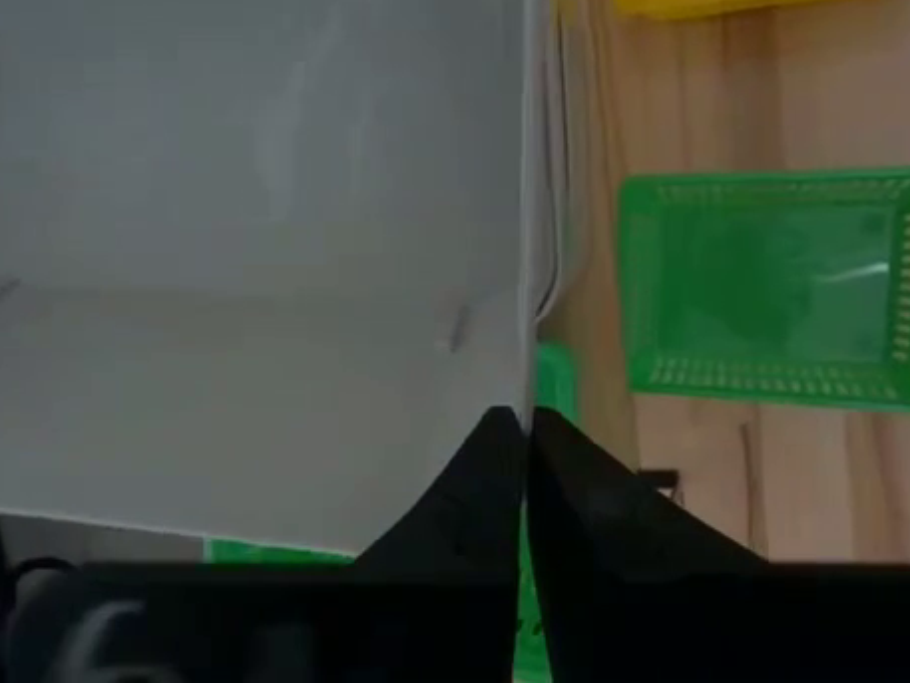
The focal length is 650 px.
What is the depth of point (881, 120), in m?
0.331
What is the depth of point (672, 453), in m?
0.384
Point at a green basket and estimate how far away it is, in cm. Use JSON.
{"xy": [791, 267], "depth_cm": 35.1}
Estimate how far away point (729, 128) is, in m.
0.356
